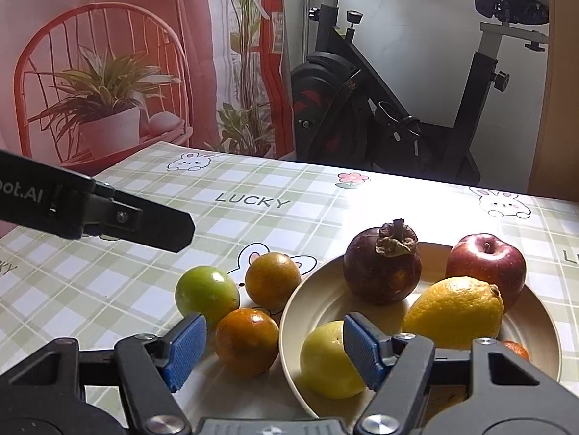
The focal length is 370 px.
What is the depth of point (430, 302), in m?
0.19
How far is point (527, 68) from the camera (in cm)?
92.2
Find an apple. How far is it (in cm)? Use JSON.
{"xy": [483, 256], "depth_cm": 21.7}
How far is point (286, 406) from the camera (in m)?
0.21
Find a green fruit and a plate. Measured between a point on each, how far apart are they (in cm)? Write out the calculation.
Green fruit: at (207, 291), depth ≈ 25.1 cm
Plate: at (322, 298), depth ≈ 27.0 cm
Offset across the image ≈ 8.3 cm
Depth offset = 27.0 - 25.1 = 1.9 cm
Total distance = √(offset across the image² + depth offset²) = √(8.3² + 1.9²) = 8.5 cm
